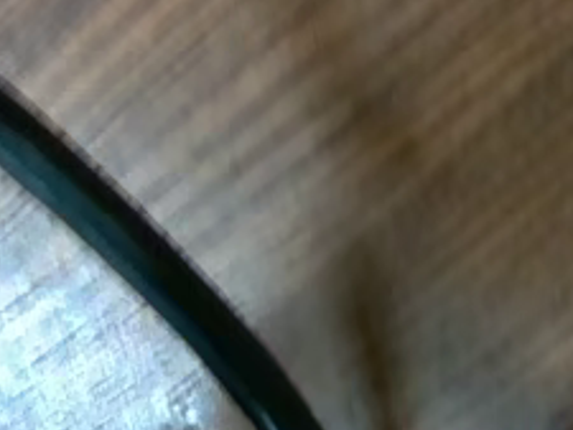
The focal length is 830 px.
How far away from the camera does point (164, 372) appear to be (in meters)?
0.103

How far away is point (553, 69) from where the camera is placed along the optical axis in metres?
0.081

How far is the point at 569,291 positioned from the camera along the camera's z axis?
8.7cm

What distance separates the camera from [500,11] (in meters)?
0.080

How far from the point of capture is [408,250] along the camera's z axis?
9.0 cm

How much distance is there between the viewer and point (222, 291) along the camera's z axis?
98 mm

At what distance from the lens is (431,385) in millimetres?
95

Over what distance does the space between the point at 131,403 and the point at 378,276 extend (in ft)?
0.119

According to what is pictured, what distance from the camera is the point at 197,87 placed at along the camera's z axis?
0.091m

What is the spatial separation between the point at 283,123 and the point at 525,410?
0.139 feet

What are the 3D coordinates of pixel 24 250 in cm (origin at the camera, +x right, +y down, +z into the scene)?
(-3.1, 0.4, 10.3)

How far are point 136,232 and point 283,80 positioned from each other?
22mm

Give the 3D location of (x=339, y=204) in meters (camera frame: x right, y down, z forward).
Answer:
(0.006, -0.001, 0.091)

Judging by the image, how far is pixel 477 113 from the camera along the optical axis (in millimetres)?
84

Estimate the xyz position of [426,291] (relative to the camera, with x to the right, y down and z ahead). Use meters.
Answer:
(0.016, 0.008, 0.091)

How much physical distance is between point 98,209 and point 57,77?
0.070 ft

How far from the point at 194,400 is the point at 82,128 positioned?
0.116 ft

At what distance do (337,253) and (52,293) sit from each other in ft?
0.118
